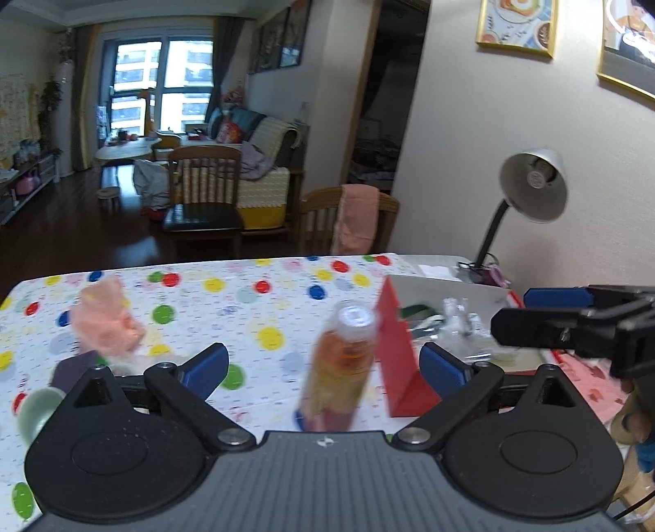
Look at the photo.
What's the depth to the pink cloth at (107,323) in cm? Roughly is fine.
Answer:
36
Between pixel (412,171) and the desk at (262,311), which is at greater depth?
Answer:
pixel (412,171)
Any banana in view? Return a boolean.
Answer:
False
